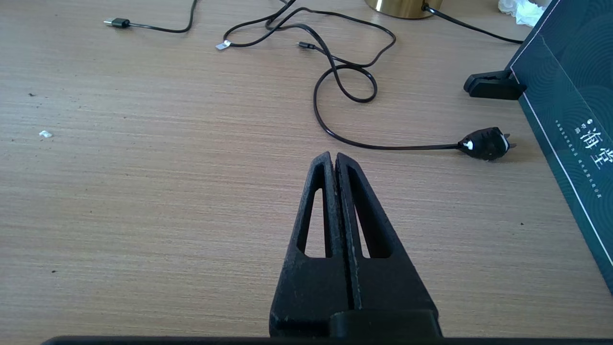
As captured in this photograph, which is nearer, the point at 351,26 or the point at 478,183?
the point at 478,183

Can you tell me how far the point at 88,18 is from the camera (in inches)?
15.89

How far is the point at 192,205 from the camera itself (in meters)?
0.257

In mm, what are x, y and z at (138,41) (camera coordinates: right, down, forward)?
(-210, -163, 380)

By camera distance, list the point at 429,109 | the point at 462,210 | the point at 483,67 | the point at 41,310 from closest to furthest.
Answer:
the point at 41,310 → the point at 462,210 → the point at 429,109 → the point at 483,67

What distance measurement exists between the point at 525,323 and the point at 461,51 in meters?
0.323

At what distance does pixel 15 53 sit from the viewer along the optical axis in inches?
14.07

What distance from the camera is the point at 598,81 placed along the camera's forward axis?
25.1 cm

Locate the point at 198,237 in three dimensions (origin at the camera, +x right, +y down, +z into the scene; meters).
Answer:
(-0.085, 0.050, 0.241)

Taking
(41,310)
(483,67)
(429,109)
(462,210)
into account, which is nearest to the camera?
(41,310)

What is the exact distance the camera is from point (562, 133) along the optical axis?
286mm

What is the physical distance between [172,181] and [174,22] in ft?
0.839

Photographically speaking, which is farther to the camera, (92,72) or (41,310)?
(92,72)

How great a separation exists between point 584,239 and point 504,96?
0.169m

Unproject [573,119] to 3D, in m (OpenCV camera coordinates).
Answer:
(0.238, -0.049, 0.275)

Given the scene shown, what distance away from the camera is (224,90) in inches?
13.26

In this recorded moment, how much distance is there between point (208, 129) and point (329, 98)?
0.430ft

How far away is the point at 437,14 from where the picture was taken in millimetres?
433

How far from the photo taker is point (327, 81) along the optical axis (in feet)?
1.159

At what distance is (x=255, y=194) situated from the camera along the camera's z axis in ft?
0.871

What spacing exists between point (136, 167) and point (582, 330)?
371mm

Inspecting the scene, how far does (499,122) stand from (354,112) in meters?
0.158
